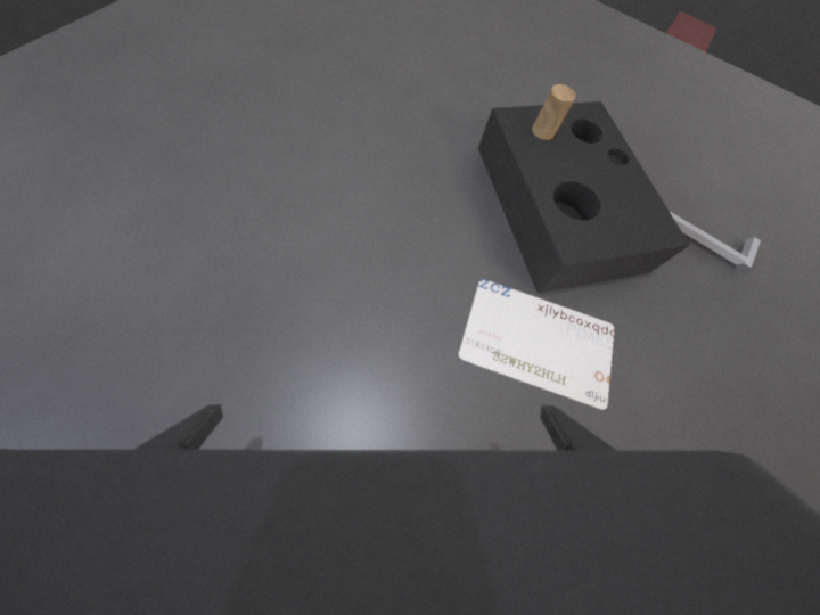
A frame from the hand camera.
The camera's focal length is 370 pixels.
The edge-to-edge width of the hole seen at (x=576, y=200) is 0.029 meters.
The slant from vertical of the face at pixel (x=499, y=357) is 90°.
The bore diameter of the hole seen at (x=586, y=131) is 0.022 meters.
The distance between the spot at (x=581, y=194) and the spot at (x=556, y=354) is 0.102 meters.
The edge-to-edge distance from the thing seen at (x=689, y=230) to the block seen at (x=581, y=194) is 0.023 meters.
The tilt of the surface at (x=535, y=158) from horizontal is 0°.
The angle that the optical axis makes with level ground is 65°.
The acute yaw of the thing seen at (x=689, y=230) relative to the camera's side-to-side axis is 37°.
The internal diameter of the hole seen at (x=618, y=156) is 0.015 meters.
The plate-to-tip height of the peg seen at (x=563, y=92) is 0.027 meters.
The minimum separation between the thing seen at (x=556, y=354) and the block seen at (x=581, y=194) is 0.004 meters.
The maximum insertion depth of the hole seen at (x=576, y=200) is 0.019 meters.
